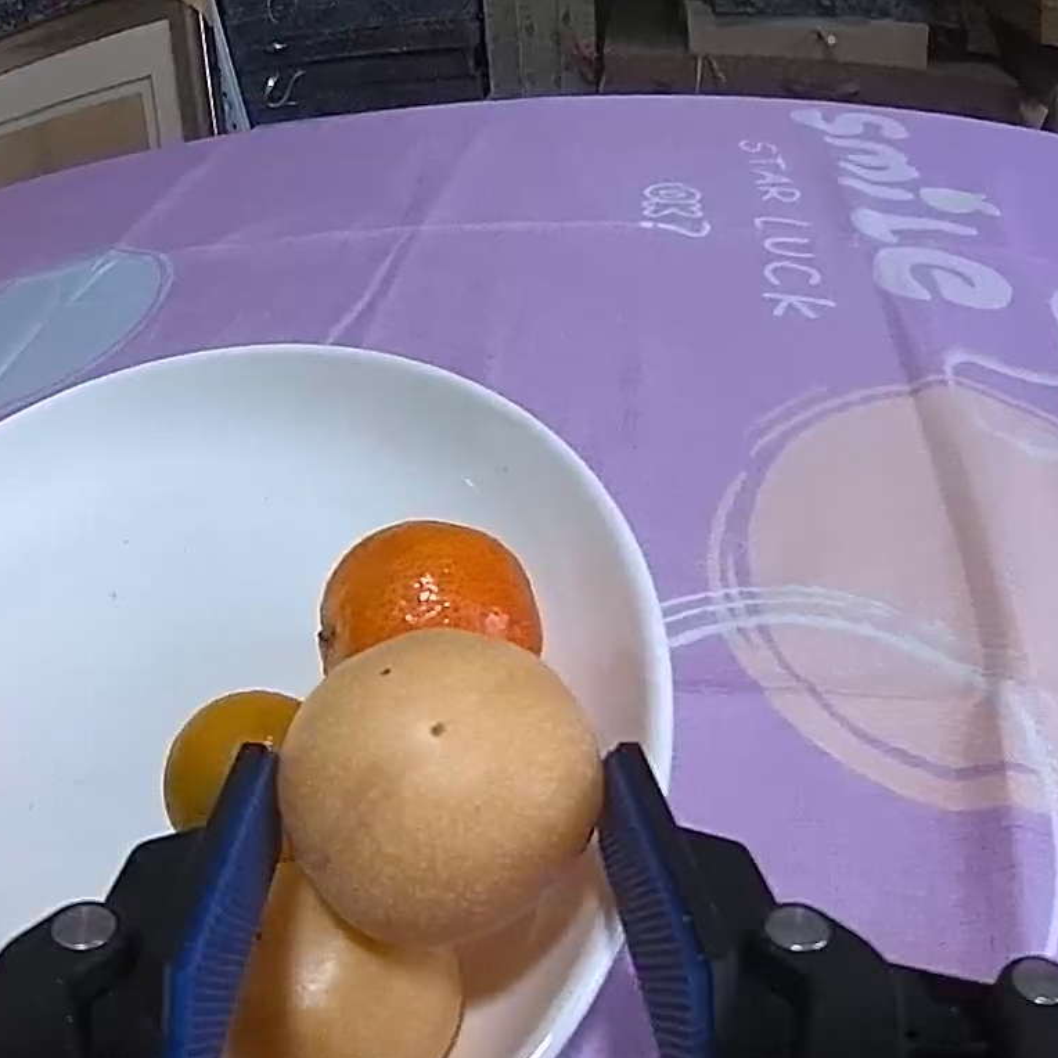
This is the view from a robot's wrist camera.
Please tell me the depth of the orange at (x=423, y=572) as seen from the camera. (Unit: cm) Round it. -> 16 centimeters.
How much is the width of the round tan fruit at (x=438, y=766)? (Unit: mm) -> 45 millimeters.
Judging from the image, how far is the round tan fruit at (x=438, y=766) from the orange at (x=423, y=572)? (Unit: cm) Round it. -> 6 centimeters.
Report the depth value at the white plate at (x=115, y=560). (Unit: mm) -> 247 millimeters.
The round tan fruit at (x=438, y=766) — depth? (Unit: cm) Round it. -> 11 centimeters.
